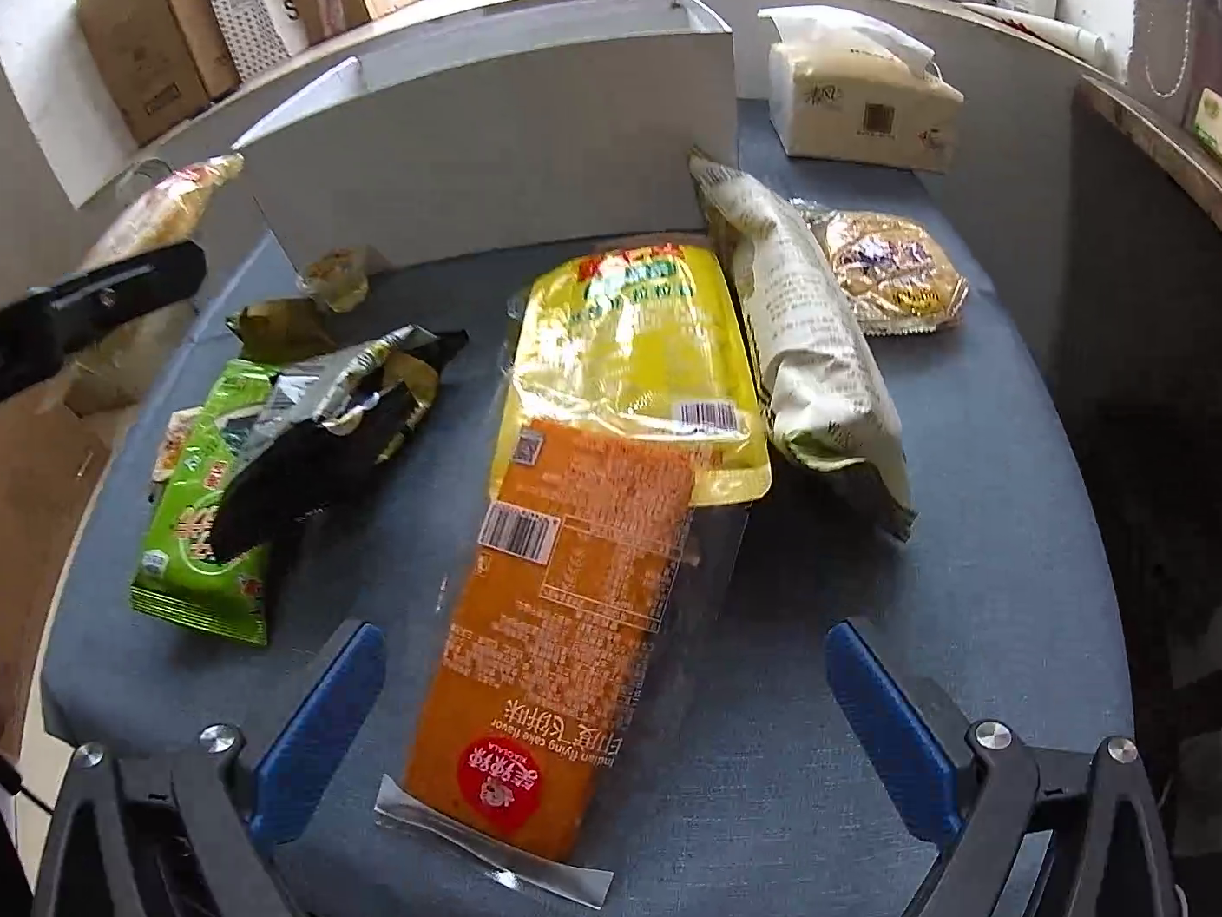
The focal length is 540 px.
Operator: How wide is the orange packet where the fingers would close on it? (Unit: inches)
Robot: 2.1 in
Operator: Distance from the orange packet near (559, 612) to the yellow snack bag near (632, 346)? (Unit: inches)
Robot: 3.7 in
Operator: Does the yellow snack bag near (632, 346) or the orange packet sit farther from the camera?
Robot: the yellow snack bag
